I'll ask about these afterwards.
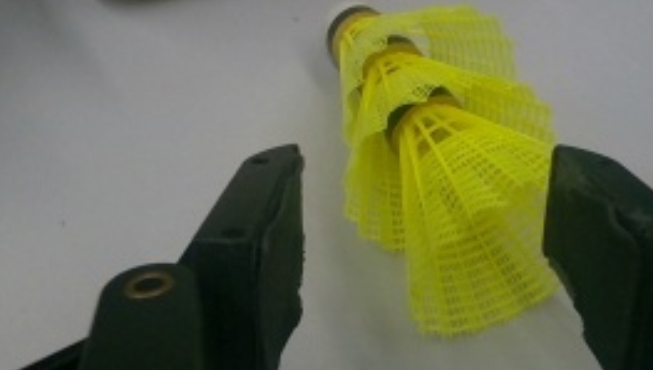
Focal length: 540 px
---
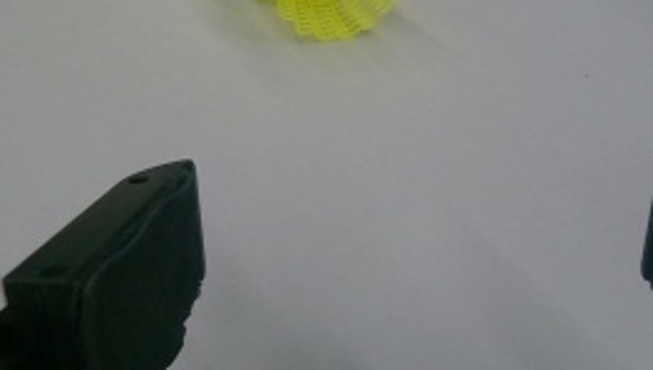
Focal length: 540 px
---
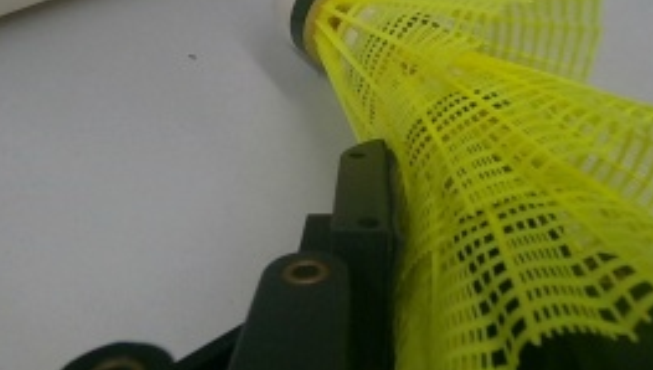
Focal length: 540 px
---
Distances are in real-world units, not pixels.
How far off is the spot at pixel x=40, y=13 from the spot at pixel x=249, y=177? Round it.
9 cm.
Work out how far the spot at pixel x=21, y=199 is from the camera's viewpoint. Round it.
14 cm.
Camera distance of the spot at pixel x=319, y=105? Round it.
15 cm.
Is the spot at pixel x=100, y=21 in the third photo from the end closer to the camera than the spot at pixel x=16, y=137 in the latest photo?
No.
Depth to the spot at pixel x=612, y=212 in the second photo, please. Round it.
19 cm.
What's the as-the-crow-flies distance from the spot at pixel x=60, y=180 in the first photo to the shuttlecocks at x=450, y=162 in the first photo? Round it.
13 cm.
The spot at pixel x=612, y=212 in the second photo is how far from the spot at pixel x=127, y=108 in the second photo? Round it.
17 cm.
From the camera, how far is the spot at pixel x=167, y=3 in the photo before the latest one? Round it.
23 cm.
